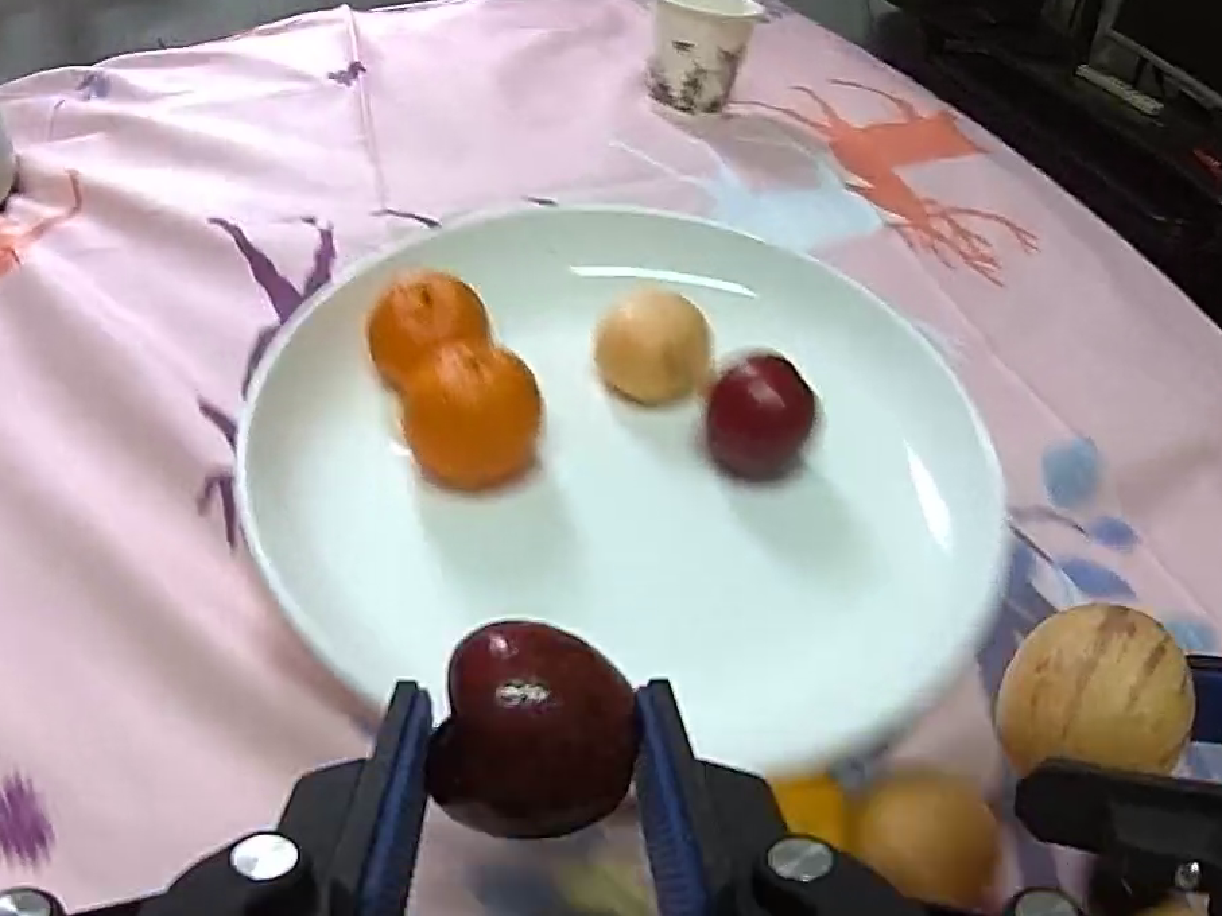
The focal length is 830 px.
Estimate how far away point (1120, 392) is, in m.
0.319
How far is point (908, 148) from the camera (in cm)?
45.9
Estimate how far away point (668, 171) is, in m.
0.439
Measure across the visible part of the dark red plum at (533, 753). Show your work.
True size ≈ 3.1 cm
Edge pixels: (516, 839), (560, 629)
Apparent size = √((560 − 516)² + (839 − 629)²) = 215 px
